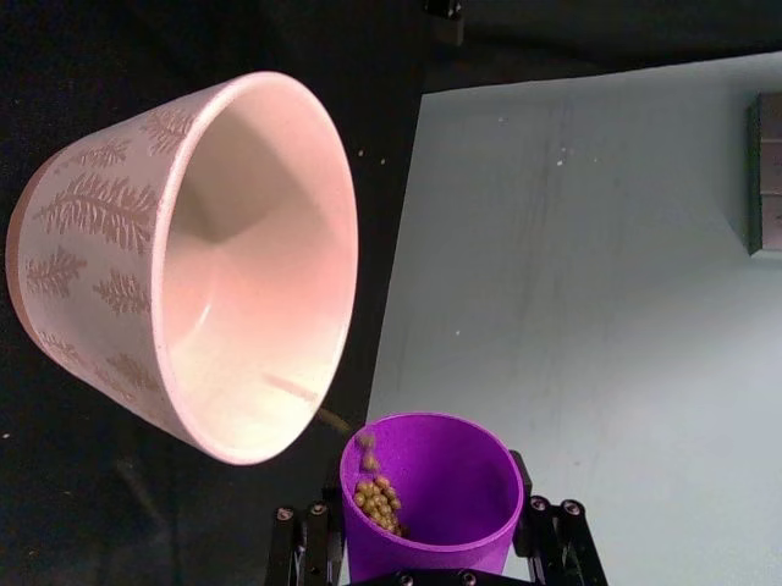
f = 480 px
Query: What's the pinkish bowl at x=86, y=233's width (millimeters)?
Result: roughly 134 mm
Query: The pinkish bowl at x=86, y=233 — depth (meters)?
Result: roughly 0.128 m
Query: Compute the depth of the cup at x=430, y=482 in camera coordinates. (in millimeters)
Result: roughly 164 mm
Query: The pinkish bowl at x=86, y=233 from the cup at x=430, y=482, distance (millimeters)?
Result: roughly 130 mm
